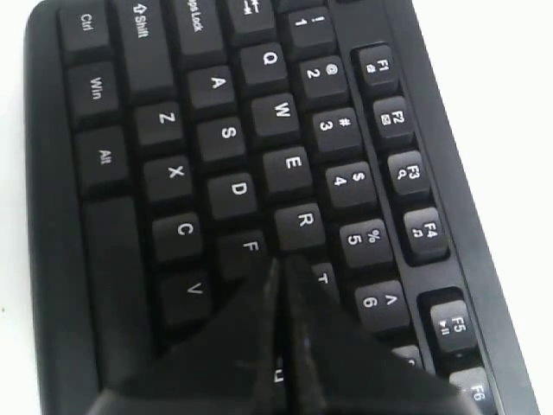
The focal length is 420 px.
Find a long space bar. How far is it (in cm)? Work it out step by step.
Location: (116, 270)
Edge pixels: (92, 294), (145, 289)
Size in the image = sqrt((145 - 92)^2 + (294 - 289)^2) = 53 px
Physical size ≈ 1.7 cm
Distance from the camera = focal length * physical size / size in the image = 420 * 1.7 / 53 = 13.5 cm
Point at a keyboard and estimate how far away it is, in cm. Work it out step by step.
Location: (210, 137)
Edge pixels: (28, 207), (473, 207)
Size in the image = 473 - 28 = 445 px
Physical size ≈ 14.5 cm
Distance from the camera = focal length * physical size / size in the image = 420 * 14.5 / 445 = 13.7 cm
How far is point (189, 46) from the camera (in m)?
0.146
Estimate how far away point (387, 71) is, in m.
0.146
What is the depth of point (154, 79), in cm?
14.4
